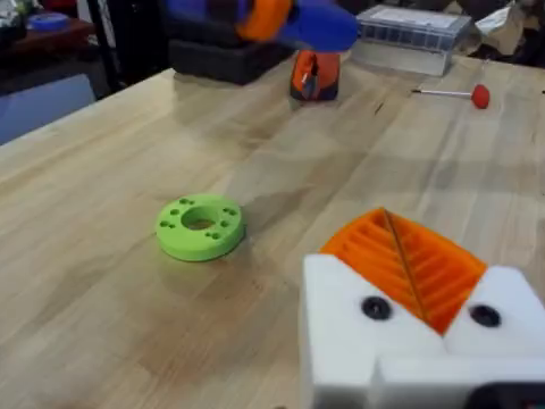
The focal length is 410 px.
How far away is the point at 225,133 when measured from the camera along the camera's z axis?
2.000 feet

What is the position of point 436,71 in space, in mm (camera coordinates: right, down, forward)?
(310, -251, 773)

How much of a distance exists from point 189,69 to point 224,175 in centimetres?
35.3

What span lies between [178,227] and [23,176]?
0.829 ft

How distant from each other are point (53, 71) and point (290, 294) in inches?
59.46

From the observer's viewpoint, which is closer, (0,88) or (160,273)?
(160,273)

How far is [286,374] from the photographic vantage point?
308mm

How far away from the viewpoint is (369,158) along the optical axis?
550mm

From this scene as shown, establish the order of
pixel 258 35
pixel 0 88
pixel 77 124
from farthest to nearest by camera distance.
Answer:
pixel 0 88, pixel 77 124, pixel 258 35

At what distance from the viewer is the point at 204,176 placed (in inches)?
20.47

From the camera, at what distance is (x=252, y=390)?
0.299 meters

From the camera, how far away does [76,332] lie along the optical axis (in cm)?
34.1

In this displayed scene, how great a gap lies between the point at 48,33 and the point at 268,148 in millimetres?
1217

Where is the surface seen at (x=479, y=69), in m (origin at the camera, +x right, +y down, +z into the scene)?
(0.410, -0.266, 0.808)

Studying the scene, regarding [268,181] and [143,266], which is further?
[268,181]

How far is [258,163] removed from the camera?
1.781ft

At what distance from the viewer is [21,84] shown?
1434 mm

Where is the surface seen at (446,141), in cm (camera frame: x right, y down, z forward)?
(24.9, -9.0, 58.3)

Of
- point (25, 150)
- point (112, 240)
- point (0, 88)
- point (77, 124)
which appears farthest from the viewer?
point (0, 88)

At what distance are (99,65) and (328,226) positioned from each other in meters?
1.554

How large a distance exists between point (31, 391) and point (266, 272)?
20.3cm

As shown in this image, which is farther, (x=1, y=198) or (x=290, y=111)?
(x=290, y=111)

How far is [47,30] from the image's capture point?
4.673 feet
